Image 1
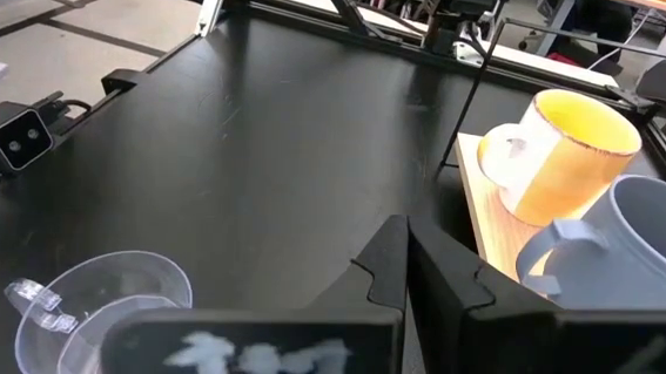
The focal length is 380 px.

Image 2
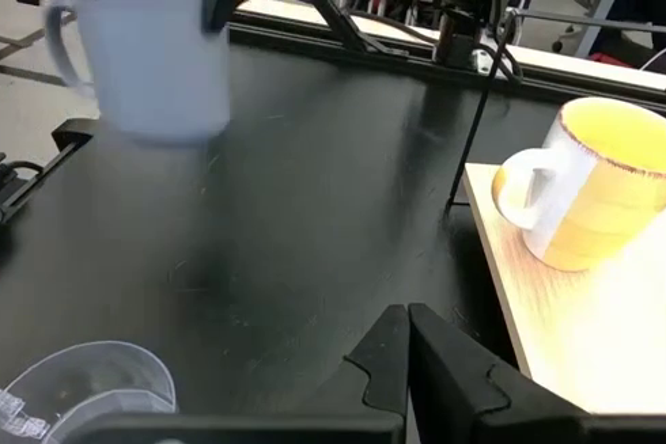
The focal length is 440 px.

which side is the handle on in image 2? right
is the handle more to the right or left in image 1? left
